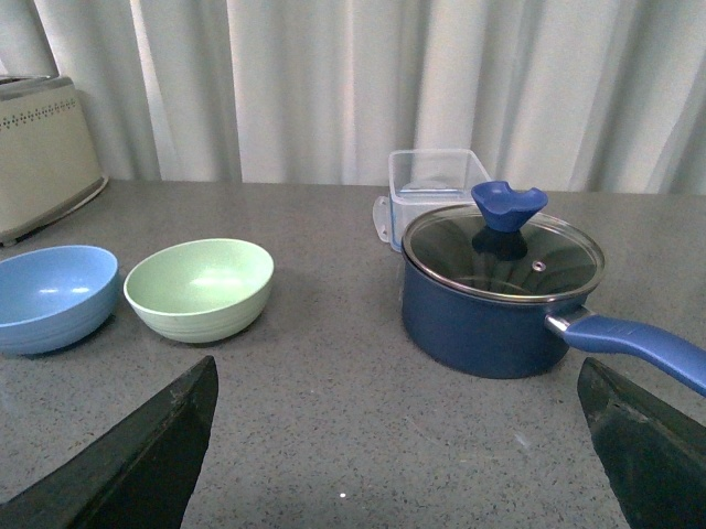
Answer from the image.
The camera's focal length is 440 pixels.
To center on the long handle @ (587, 331), the arm must translate right.
The estimated depth of the long handle @ (587, 331) from the camera is 0.299 meters.
From where the picture was taken, the green bowl @ (200, 291) is about 0.461 meters away.
To center on the green bowl @ (200, 291), the arm must translate left.
